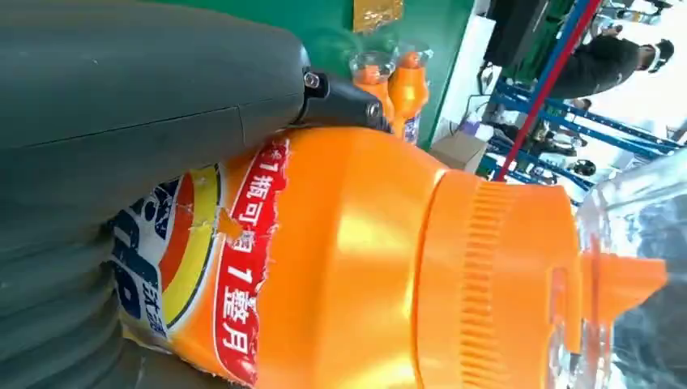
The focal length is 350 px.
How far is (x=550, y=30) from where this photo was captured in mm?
2064

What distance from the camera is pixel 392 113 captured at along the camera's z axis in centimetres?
51.1
